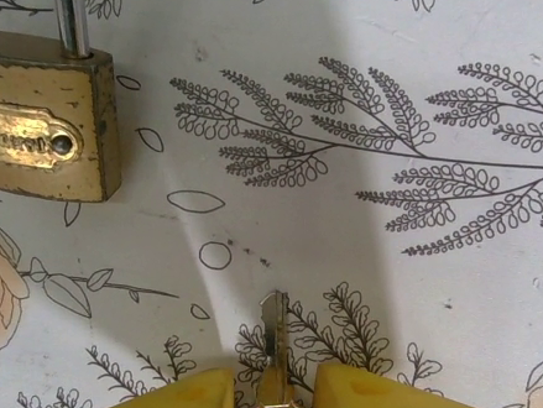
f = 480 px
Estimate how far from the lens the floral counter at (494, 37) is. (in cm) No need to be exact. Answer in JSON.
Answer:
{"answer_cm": 9}
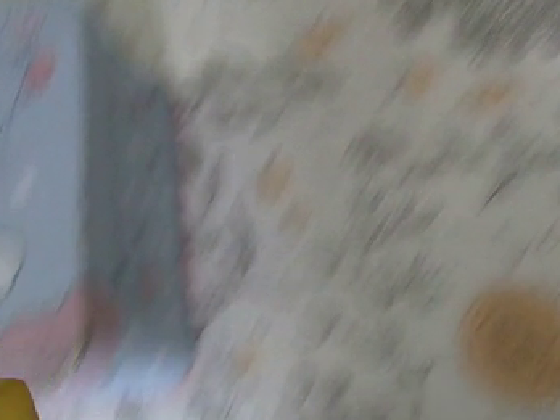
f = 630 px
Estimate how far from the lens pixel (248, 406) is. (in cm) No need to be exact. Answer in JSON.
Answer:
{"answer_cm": 23}
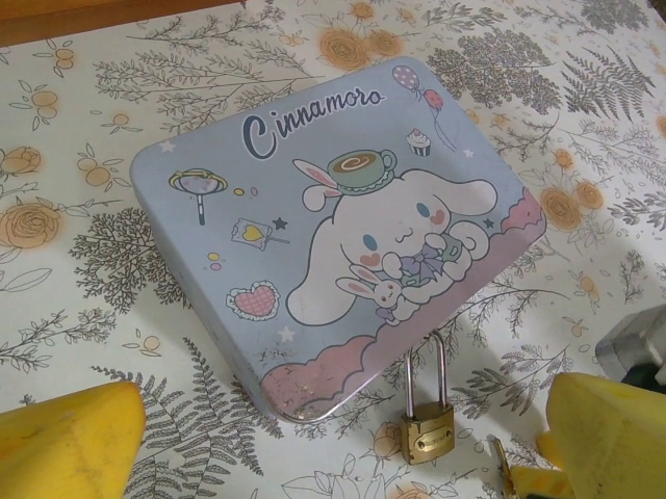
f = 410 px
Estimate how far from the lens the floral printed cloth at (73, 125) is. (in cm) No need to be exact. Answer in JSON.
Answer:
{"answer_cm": 24}
